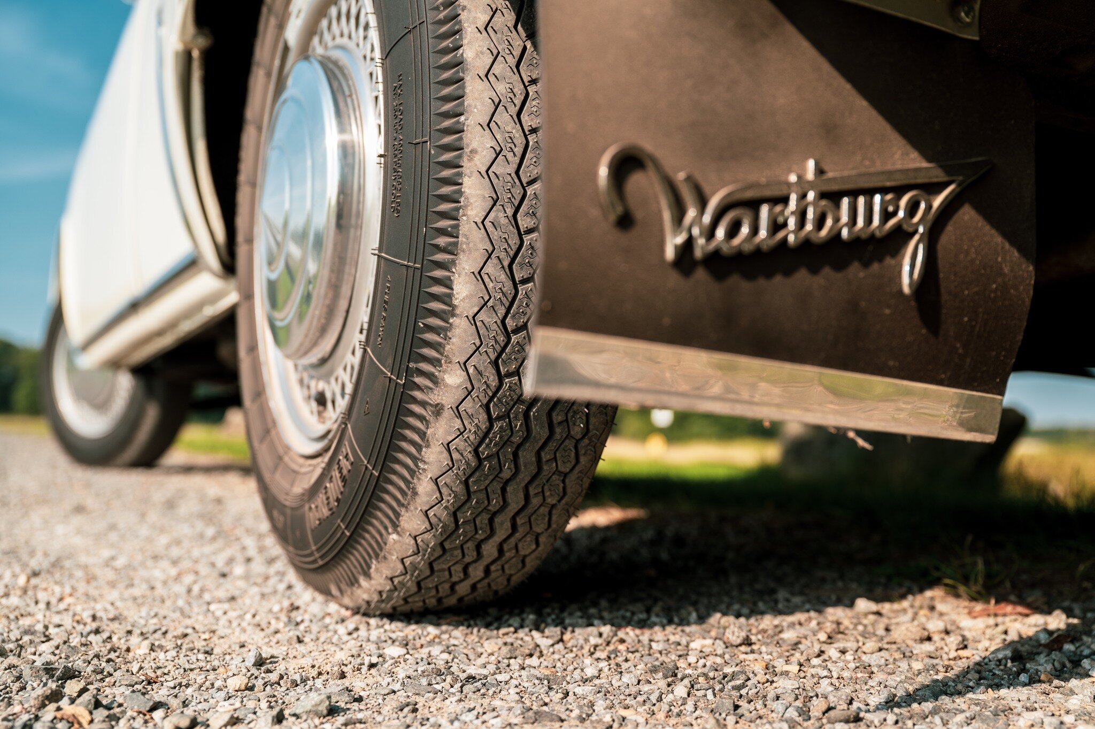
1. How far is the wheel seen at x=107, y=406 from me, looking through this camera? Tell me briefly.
Relative to the camera, the wheel seen at x=107, y=406 sits at a depth of 3.22m.
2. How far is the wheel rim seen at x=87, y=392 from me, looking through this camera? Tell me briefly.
Relative to the camera, the wheel rim seen at x=87, y=392 sits at a depth of 3.31m.
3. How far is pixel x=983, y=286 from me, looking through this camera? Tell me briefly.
Relative to the camera, pixel x=983, y=286 sits at a depth of 1.26m.
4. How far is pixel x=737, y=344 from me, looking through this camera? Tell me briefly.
Relative to the camera, pixel x=737, y=344 sits at a depth of 1.17m.
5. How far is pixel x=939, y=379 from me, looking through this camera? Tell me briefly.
Relative to the camera, pixel x=939, y=379 sits at a depth of 1.25m.
